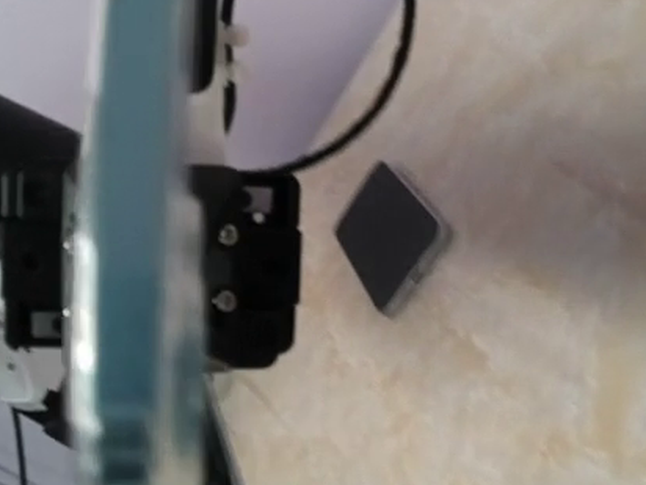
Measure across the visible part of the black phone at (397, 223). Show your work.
Real span ≈ 7.3 cm
Edge pixels: (357, 277), (420, 194)
Apparent span = √((420 − 357)² + (277 − 194)²) = 104 px
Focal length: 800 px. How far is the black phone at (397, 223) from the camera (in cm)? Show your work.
Depth = focal length × real span ÷ apparent span = 800 × 7.3 ÷ 104 = 56.2 cm
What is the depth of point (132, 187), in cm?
8.1
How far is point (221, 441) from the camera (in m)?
0.637
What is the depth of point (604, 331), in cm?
33.9
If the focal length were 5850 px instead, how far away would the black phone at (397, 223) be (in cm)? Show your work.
Depth = focal length × real span ÷ apparent span = 5850 × 7.3 ÷ 104 = 410.6 cm
